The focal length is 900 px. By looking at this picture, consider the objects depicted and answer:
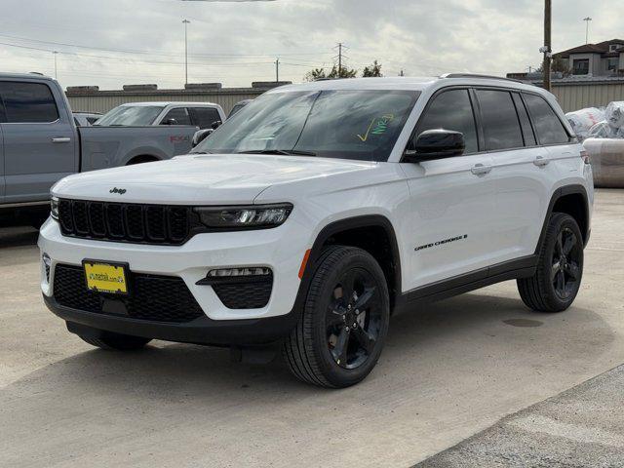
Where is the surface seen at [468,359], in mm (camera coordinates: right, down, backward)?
(1012, 810, -5832)

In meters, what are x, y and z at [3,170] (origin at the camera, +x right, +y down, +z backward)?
(-3.62, -0.75, -10.58)

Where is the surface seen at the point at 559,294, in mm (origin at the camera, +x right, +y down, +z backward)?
(1988, 490, -7254)

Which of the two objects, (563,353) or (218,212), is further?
(563,353)

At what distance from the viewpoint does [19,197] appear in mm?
10695

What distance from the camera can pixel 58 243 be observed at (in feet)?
16.7

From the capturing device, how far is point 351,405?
4.84m

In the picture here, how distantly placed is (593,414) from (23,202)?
7.90 metres

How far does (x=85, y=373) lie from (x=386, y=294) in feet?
6.19

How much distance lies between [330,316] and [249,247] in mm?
694

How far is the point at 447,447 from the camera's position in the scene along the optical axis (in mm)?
4219

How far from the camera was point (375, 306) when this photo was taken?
5254 mm

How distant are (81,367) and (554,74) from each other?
49959 mm

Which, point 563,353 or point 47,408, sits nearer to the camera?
point 47,408

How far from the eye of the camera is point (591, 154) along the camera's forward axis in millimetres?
20000

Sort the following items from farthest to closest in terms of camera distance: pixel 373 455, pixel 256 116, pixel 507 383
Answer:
pixel 256 116 > pixel 507 383 > pixel 373 455

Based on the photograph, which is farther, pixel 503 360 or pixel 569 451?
pixel 503 360

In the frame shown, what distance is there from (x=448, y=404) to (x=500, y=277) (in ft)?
6.22

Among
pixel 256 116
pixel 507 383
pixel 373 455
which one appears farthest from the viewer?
pixel 256 116

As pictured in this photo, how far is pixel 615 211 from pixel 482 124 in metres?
9.61

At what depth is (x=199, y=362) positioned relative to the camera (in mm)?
5703

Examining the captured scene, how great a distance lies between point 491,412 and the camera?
471 cm

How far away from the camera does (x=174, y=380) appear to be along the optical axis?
17.4ft
